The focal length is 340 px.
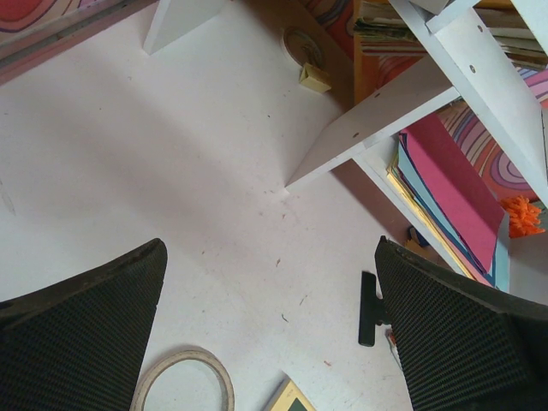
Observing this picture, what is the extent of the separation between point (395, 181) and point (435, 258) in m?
0.284

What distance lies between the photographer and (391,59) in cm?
55.4

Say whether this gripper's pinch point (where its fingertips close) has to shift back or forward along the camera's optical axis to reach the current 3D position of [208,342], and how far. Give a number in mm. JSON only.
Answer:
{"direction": "forward", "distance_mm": 181}

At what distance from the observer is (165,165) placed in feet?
1.205

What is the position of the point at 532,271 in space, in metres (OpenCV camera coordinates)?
(0.366, 0.093, 0.472)

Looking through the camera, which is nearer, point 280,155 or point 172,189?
point 172,189

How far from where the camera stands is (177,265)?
1.110ft

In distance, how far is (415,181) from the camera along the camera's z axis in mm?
399

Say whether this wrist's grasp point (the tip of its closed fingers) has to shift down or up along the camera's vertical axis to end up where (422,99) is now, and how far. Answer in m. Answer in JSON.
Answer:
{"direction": "up", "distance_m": 0.114}

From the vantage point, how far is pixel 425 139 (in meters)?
0.445

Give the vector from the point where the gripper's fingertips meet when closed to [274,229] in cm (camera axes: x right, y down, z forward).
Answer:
(0.2, 1.2, 27.4)

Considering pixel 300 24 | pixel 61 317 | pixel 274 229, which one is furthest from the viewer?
pixel 300 24

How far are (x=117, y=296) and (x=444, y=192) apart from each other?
425 millimetres

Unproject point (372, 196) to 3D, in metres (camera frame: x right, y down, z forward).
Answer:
(0.163, -0.014, 0.559)

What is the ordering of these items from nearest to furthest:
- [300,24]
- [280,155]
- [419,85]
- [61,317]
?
[61,317]
[419,85]
[280,155]
[300,24]

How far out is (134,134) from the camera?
35.9 cm

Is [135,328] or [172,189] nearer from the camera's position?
[135,328]

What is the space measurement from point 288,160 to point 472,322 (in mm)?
414

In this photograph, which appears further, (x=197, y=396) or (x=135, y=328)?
(x=197, y=396)

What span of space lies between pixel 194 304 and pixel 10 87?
0.264m

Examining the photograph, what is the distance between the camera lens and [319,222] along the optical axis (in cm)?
47.1

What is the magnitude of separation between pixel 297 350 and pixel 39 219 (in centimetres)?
29.2

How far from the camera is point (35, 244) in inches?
10.89

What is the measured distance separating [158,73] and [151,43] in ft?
0.108

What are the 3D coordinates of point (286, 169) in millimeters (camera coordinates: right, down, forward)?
(17, -50, 469)

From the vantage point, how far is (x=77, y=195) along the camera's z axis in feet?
1.006

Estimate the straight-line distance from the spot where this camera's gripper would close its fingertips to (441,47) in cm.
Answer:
22.6
